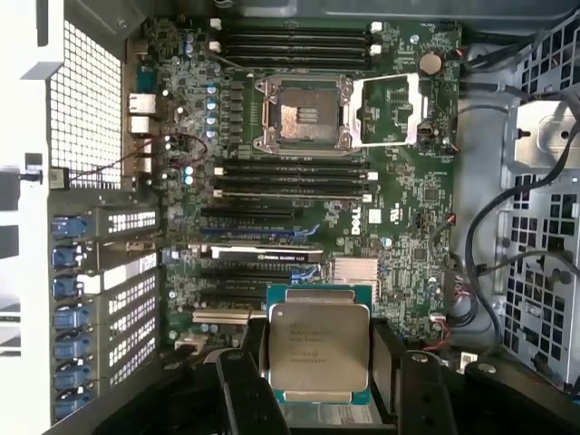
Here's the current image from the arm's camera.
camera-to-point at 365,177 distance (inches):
13.2
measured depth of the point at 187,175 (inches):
13.8
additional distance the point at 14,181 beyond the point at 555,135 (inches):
3.9
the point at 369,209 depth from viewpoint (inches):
13.8
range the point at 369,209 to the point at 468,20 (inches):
7.9
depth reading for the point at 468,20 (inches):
13.2
